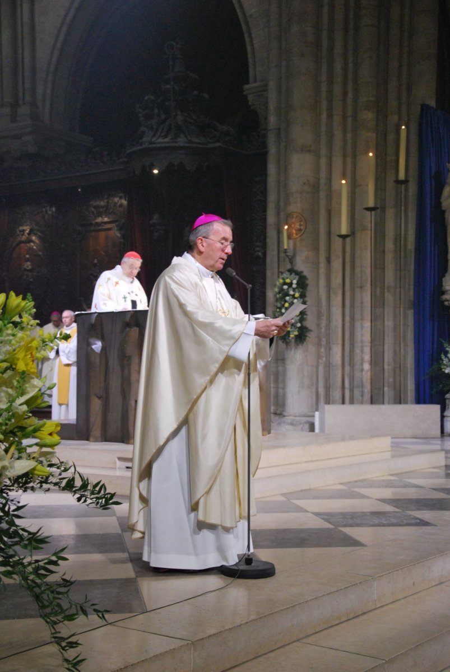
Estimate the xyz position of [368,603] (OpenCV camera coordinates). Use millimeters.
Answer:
(635, 1187, 3682)

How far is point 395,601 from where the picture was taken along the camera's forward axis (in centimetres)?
386

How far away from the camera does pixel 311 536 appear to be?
4629 millimetres

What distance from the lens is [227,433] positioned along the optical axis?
378 cm

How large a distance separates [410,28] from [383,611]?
33.7 feet

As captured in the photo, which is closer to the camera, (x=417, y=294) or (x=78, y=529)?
(x=78, y=529)

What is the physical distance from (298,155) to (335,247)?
1.38 meters

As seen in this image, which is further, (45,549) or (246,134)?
(246,134)

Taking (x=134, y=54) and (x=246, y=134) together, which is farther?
(x=134, y=54)

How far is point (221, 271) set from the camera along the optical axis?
12414mm

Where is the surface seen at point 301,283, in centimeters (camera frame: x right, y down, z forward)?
(104, -72, 1132)

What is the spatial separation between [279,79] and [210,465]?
31.1 ft

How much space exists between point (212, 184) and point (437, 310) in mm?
3904

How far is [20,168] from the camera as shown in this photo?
1493 cm

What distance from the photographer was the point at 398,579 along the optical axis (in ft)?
12.7

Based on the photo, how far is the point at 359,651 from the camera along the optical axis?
3.18 meters

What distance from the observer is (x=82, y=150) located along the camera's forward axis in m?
15.2

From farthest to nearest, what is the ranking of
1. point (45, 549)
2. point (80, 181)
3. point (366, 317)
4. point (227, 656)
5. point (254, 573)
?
1. point (80, 181)
2. point (366, 317)
3. point (45, 549)
4. point (254, 573)
5. point (227, 656)

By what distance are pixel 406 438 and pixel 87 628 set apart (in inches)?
308

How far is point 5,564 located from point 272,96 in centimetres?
1108

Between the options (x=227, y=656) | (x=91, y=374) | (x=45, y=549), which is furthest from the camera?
(x=91, y=374)

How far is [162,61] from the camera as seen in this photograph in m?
15.3

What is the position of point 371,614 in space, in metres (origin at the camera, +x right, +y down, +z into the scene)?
(0.64, 1.23, 3.67)
